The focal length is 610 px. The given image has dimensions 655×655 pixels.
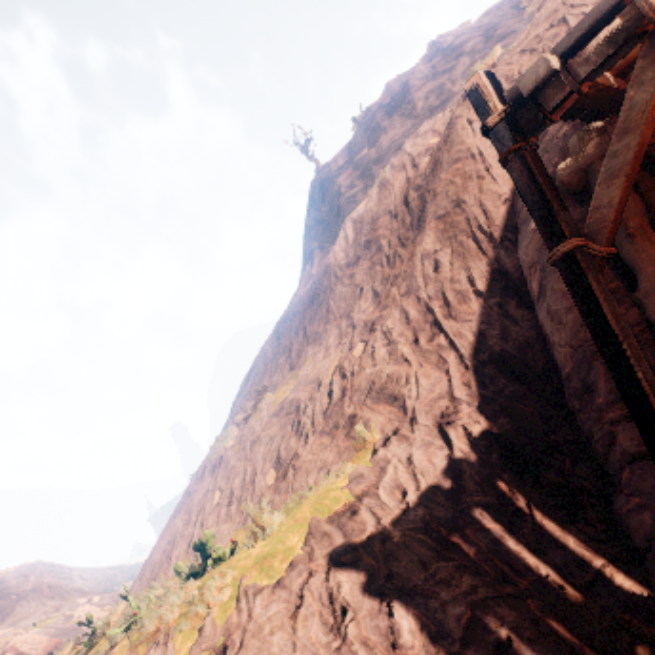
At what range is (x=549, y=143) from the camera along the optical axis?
743 centimetres

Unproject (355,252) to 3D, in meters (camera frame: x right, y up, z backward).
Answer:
(0.61, 1.59, -13.31)

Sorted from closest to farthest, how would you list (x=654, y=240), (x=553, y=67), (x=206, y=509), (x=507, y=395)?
(x=553, y=67), (x=654, y=240), (x=507, y=395), (x=206, y=509)

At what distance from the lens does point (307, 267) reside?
4046 cm

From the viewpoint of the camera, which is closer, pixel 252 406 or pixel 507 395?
pixel 507 395

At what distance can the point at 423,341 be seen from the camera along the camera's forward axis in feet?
28.3

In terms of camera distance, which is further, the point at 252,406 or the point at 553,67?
the point at 252,406

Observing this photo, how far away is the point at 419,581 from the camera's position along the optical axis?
5.31 meters

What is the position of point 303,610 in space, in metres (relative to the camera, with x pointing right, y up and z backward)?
(-0.20, -2.51, -5.24)

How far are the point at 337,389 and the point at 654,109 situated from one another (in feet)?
20.3

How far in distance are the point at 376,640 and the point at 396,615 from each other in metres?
0.30

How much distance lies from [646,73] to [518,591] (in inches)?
165

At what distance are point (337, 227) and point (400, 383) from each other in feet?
102

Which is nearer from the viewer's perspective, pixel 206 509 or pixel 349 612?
pixel 349 612

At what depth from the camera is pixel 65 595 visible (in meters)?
56.6

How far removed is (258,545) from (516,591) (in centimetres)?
266

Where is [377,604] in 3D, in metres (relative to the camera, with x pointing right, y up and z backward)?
(0.44, -2.40, -5.12)

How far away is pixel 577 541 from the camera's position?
18.7 feet

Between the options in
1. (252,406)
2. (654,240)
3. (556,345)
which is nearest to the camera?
(654,240)

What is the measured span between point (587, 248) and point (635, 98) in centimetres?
110

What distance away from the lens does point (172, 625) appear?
5819 mm

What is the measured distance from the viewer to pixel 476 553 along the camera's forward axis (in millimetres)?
5564

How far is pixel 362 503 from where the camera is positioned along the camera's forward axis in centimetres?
630
